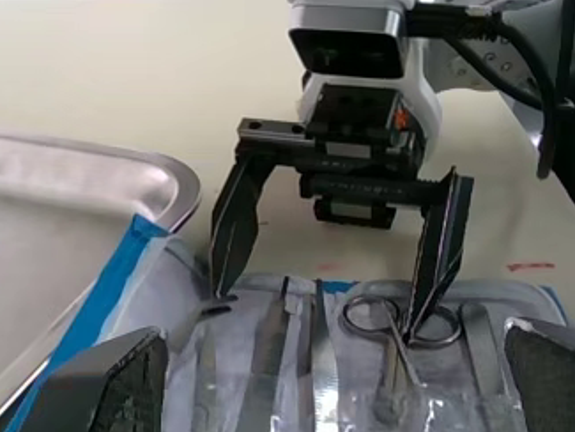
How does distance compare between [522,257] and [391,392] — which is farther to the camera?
[522,257]

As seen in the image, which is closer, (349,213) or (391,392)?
(391,392)

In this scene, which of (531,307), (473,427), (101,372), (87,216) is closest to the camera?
(101,372)

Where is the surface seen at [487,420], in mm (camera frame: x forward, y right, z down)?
(223, 65, 67)

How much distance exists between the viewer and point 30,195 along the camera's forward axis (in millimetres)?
366

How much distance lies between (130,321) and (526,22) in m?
0.226

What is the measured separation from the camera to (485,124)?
420 millimetres

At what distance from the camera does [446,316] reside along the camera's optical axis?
269 millimetres

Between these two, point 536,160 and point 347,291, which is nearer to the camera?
point 347,291

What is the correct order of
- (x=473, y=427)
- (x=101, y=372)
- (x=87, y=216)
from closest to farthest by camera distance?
(x=101, y=372), (x=473, y=427), (x=87, y=216)

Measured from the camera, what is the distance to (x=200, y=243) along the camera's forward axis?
31.1 cm

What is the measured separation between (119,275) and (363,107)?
0.397 feet

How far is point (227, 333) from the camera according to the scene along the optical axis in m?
0.262

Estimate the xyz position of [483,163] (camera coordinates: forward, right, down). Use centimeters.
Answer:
(37.6, 10.4, -2.7)

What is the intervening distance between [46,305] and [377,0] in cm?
17.8

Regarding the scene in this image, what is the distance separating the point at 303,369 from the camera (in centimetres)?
24.6

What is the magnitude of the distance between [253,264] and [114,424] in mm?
234

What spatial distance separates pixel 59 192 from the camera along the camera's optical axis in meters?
0.360

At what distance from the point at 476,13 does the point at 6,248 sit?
232 millimetres

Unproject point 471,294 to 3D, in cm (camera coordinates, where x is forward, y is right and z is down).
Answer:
(28.2, 7.4, 3.2)

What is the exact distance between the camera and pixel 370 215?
0.318 metres

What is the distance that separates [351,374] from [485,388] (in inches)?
1.82

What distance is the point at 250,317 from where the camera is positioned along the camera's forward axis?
27.0 cm
